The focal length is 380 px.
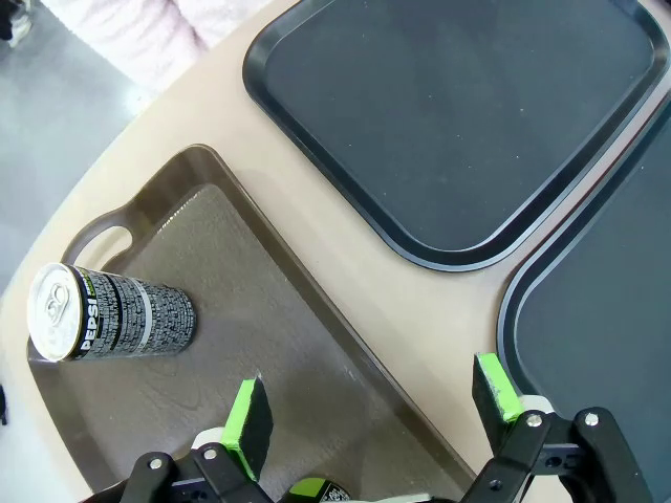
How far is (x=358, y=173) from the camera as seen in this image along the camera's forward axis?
0.830ft

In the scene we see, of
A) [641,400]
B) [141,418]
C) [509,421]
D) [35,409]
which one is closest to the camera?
[509,421]

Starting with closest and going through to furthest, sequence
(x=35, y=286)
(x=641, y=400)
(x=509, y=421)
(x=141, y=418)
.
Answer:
(x=509, y=421) → (x=35, y=286) → (x=641, y=400) → (x=141, y=418)

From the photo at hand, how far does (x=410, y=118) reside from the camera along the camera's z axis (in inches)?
9.87

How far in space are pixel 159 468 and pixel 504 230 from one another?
22.6 centimetres

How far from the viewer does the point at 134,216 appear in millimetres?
272

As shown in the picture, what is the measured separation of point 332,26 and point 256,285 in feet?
0.711

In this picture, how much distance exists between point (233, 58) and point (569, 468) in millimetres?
349

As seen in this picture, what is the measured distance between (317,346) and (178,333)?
0.095m

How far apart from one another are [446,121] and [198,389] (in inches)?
10.30

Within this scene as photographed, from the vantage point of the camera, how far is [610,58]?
22.2 cm

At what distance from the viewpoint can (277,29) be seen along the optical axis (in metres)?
0.282

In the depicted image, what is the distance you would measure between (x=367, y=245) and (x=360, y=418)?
0.372 feet

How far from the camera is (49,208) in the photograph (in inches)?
47.82

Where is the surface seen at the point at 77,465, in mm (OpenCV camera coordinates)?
(-234, 190, 249)

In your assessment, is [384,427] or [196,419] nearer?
[384,427]

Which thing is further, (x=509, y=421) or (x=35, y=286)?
(x=35, y=286)

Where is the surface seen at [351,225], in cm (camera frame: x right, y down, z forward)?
(1.1, -2.0, 25.1)

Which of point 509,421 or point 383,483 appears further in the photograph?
point 383,483

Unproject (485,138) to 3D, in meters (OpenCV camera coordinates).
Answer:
(0.103, -0.080, 0.238)

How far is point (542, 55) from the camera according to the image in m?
0.236

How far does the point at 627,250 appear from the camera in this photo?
0.681ft

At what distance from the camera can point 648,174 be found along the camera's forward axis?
208 mm
